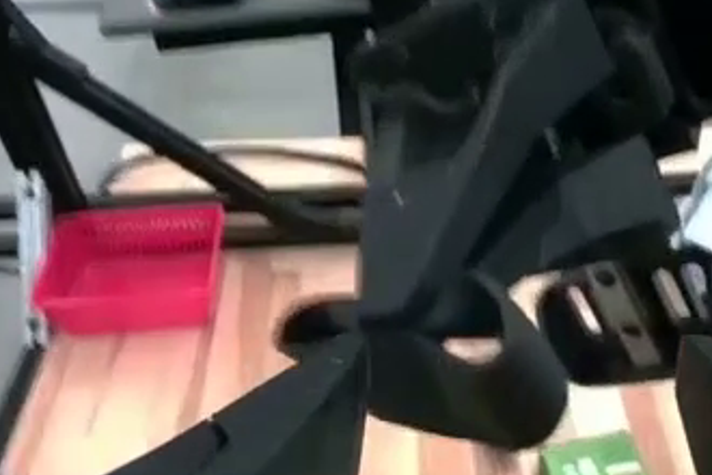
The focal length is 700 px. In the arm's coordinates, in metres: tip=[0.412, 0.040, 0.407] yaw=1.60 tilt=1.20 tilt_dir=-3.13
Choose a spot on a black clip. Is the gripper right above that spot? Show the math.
Black clip: at (454, 391)
Spot straight below the gripper: (518, 404)
Gap right in the picture ≈ -0.011 m
Gap up in the picture ≈ 0.003 m
Picture right, in the arm's axes = (cos(yaw), sin(yaw)) = (cos(1.60), sin(1.60)) = (-0.029, 1.000)
Picture up, in the arm's axes = (-sin(yaw), cos(yaw)) = (-1.000, -0.029)
Move = gap right × picture right + gap up × picture up = -0.011 × (-0.029, 1.000) + 0.003 × (-1.000, -0.029) = (-0.003, -0.011) m
New position = tip + move = (0.412, 0.040) + (-0.003, -0.011) = (0.409, 0.029) m
Distance to move = √((-0.003)² + (-0.011)²) = 0.011 m
Lined up (within 0.02 m)? 0.011 < 0.02, so yes
